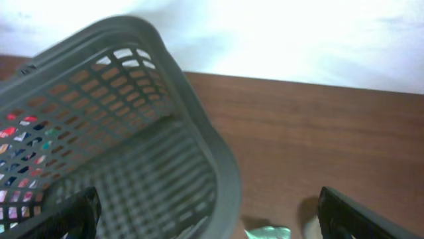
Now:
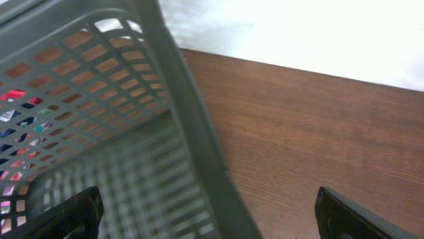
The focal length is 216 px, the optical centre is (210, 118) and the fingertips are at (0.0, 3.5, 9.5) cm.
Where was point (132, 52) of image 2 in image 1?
[136, 71]
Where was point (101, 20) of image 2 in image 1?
[118, 50]
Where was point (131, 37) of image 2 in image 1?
[137, 60]
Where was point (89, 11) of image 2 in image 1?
[111, 45]
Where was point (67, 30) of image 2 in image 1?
[94, 59]
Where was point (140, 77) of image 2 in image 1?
[140, 91]
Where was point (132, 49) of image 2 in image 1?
[136, 69]
